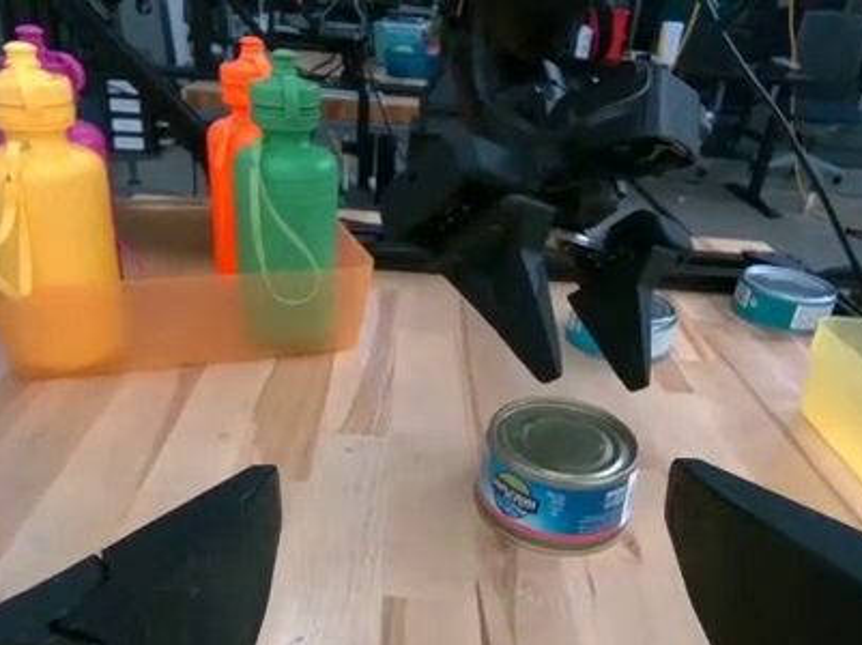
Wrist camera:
Depth comparison between the tuna can @ 559,471 and the lid @ 286,95: which is farther?
=> the lid
How wide is the tuna can @ 559,471, for grasping purposes?
=> 2.9 inches
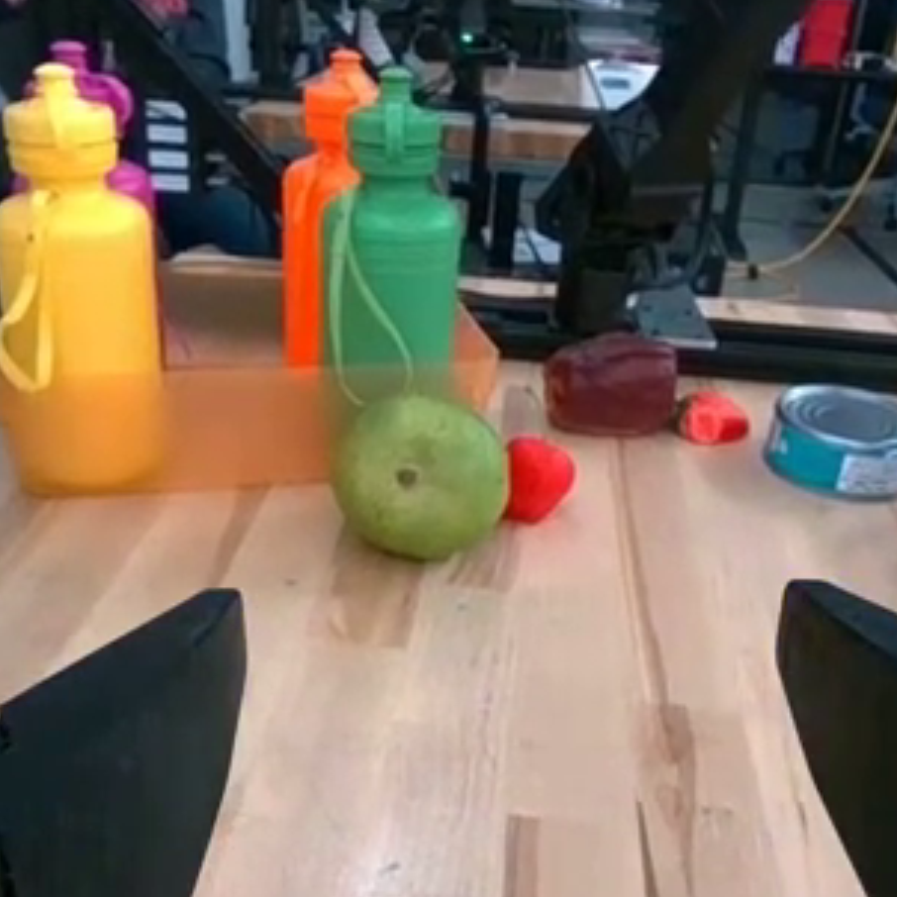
Depth comparison between the red strawberry @ 539,461 and the green pear: which is farther?
=> the red strawberry
How wide is the green pear, for grasping purposes?
=> 3.0 inches
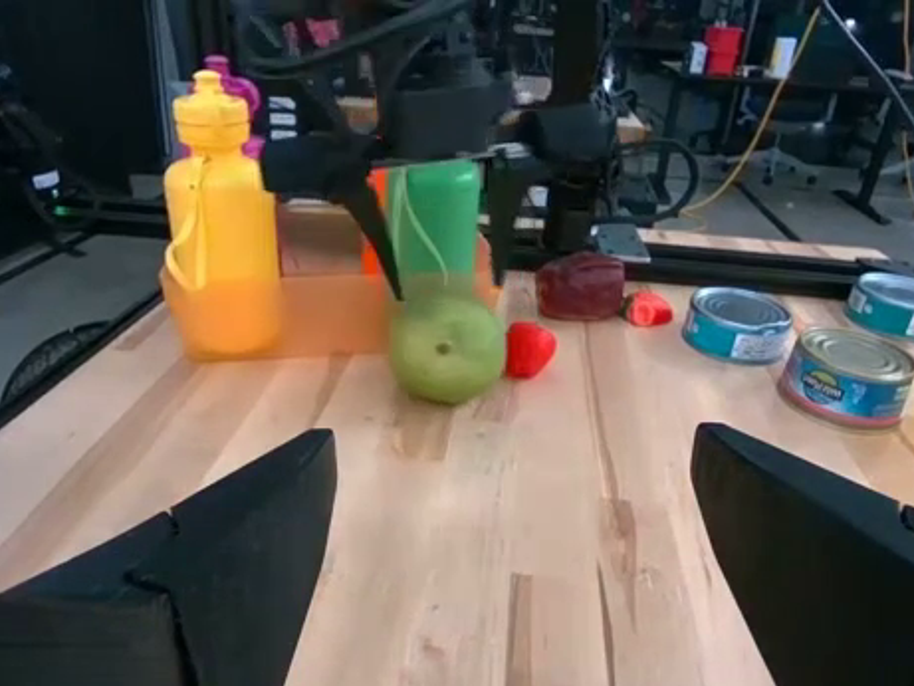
Depth comparison between the green pear and the red toy strawberry @ 532,340: which is farther?
=> the red toy strawberry
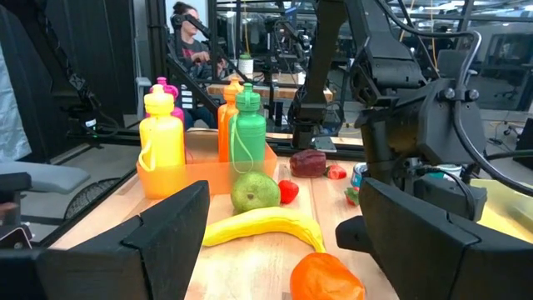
Depth comparison between the strawberry @ 289,188 and the banana: which is farther?
=> the strawberry
